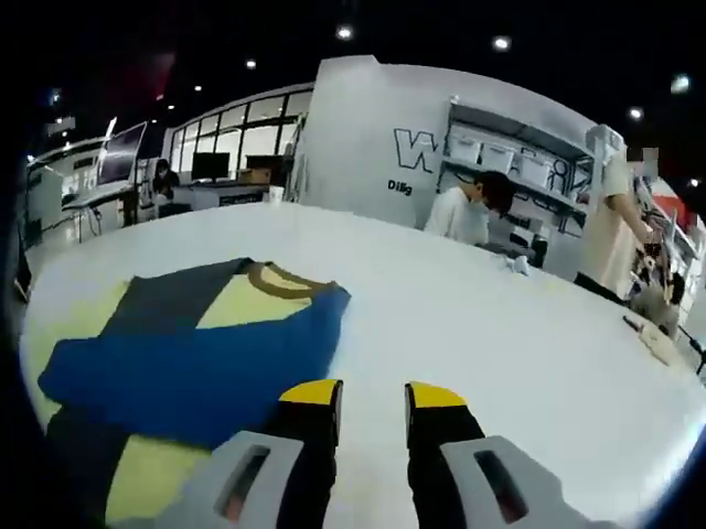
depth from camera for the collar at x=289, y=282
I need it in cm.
31.7
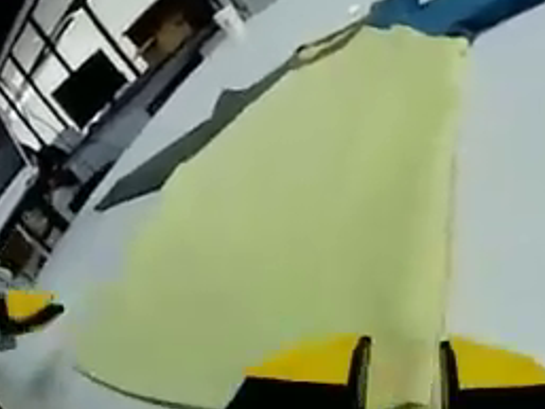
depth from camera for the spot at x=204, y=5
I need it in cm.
276.9
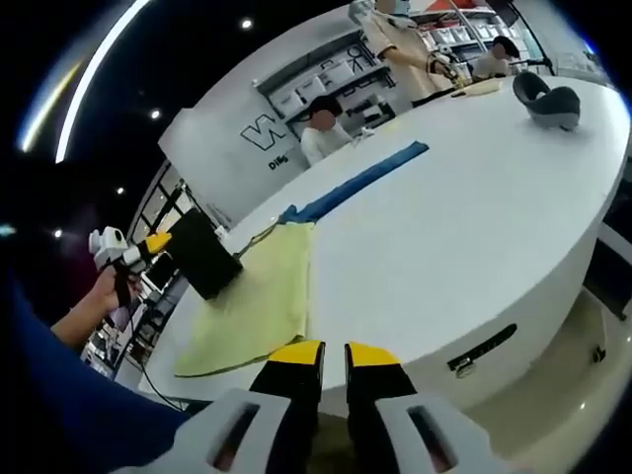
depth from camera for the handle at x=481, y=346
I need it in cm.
11.7
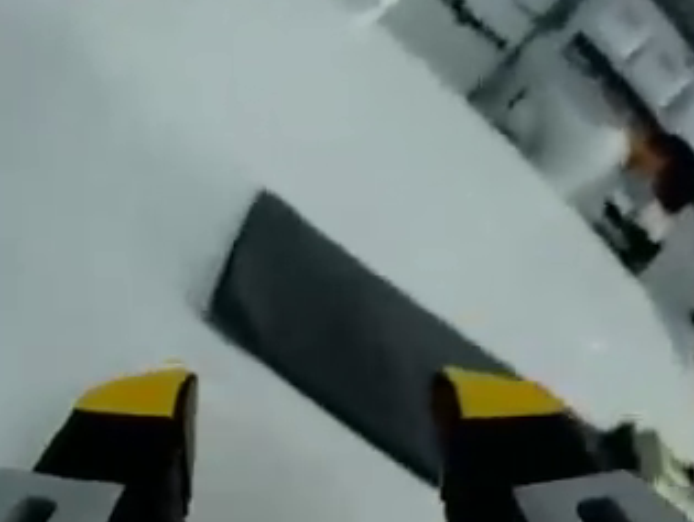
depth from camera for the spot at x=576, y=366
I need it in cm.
36.7
